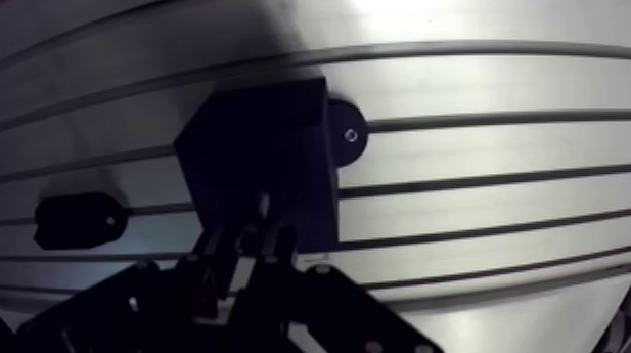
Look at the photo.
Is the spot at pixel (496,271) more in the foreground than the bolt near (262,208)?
No.
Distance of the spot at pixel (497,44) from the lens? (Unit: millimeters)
The depth is 222mm.
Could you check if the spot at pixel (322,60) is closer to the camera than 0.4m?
Yes.
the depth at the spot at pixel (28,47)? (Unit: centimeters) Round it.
I'd estimate 22cm.
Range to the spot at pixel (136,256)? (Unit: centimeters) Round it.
33cm or so.
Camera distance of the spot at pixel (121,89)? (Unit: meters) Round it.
It's roughly 0.25m from the lens.
